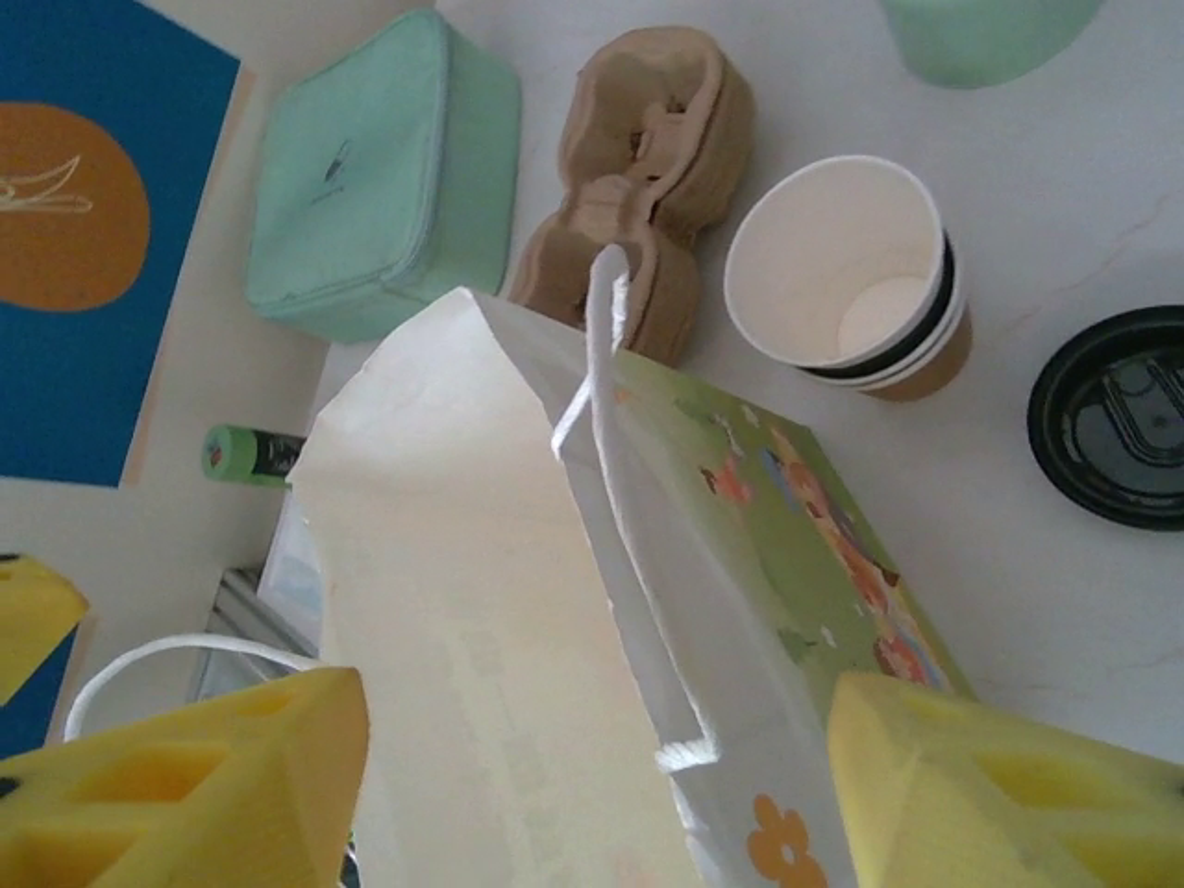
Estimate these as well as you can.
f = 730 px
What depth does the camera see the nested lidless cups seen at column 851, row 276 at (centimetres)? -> 36.4
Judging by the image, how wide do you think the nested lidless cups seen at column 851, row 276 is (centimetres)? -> 9.8
